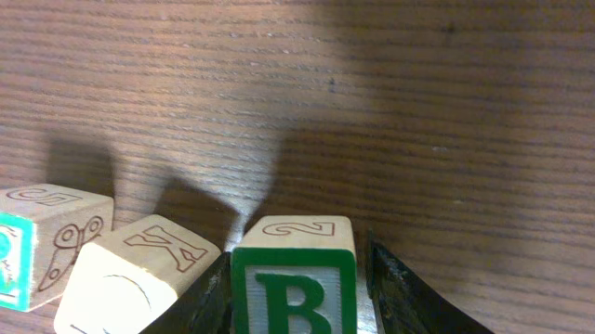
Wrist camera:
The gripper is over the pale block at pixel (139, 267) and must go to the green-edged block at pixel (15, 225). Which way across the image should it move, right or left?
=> Left.
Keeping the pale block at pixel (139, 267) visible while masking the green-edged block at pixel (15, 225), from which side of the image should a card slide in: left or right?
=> Left.
